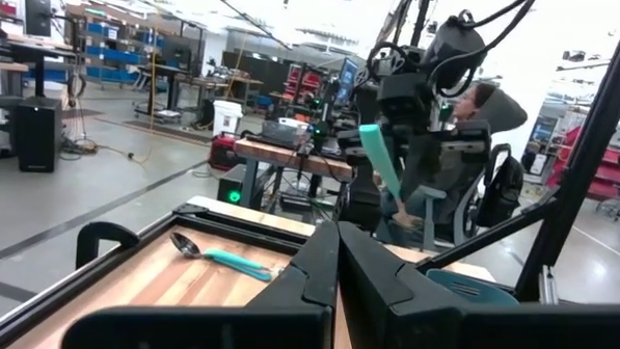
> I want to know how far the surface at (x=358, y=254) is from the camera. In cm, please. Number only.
8.0
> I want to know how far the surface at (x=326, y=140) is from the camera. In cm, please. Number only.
185.8
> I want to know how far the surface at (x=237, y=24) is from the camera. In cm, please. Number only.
507.7
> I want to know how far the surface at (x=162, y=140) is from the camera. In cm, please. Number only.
479.8
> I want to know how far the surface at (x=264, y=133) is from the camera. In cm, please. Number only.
196.5
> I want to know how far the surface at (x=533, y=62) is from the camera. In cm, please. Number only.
460.1
